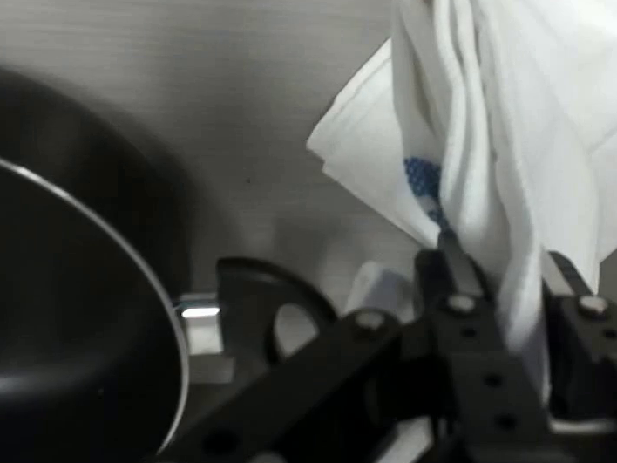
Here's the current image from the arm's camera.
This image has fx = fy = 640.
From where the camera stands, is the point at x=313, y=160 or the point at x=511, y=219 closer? the point at x=511, y=219
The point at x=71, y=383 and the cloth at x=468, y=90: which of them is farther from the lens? the point at x=71, y=383
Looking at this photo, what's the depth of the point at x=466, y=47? 15.8 centimeters
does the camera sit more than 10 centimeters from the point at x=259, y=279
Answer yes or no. yes
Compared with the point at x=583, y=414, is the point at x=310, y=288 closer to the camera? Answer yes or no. no
